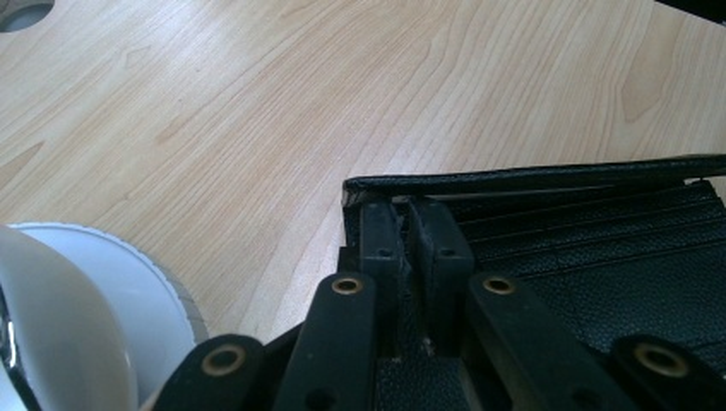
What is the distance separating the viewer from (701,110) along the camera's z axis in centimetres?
22.3

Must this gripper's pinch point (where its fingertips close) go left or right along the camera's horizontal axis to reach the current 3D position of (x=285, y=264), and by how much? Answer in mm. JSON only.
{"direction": "left", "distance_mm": 47}

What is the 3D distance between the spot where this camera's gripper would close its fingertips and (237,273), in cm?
9.6

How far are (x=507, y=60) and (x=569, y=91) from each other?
0.04 m

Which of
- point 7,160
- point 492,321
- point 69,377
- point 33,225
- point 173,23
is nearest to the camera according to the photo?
point 492,321

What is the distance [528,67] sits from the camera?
9.24 inches

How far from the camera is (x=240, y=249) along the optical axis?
180mm

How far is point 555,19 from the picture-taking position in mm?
254

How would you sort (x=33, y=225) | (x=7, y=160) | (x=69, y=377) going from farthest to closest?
(x=7, y=160) > (x=33, y=225) > (x=69, y=377)

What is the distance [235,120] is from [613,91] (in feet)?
0.75

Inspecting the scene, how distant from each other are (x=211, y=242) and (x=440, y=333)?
13.6 centimetres

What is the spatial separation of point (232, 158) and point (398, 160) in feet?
0.29

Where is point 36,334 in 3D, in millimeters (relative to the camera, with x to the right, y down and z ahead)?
(-74, 29, 83)

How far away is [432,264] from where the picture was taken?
77 mm

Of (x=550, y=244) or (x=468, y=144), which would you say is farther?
(x=468, y=144)

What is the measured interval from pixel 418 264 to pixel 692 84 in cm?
25.9

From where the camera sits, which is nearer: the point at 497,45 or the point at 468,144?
the point at 468,144

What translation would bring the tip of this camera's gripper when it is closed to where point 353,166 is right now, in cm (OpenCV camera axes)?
(-1.5, -2.8, 8.7)

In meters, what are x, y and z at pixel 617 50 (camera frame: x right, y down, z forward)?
(0.168, -0.103, 0.243)

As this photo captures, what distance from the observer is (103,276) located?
0.524ft

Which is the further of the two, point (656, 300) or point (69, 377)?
point (656, 300)

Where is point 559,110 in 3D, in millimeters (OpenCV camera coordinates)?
(117, -57, 222)

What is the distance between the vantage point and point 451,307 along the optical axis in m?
0.08

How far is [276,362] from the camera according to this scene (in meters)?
0.06

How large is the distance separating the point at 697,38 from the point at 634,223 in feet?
0.53

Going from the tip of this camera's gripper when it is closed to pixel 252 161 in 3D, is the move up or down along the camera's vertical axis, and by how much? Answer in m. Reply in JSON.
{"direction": "up", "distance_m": 0.031}

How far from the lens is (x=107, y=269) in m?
0.16
